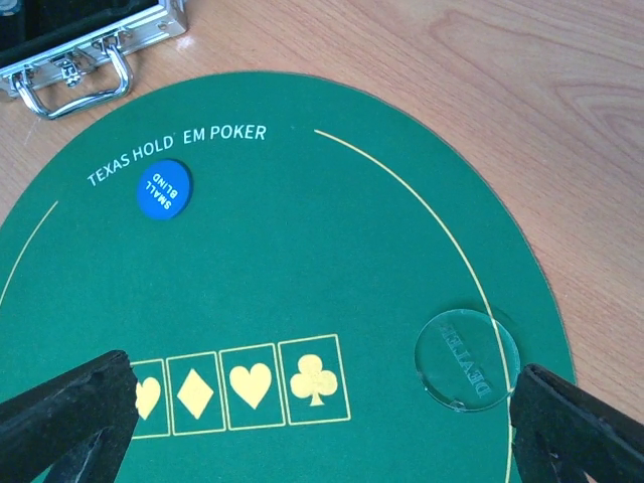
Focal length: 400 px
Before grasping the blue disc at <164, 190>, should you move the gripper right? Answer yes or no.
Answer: No.
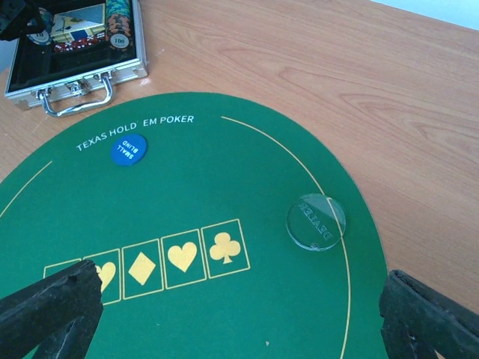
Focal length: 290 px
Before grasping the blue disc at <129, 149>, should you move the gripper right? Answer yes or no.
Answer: No.
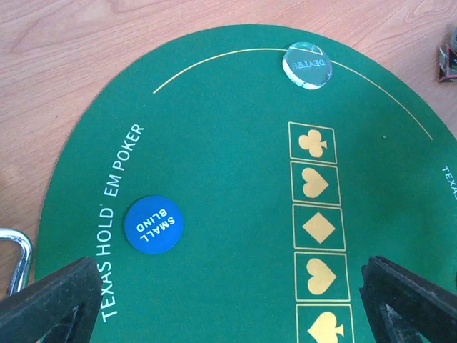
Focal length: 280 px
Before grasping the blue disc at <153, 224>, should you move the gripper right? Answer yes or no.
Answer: No.
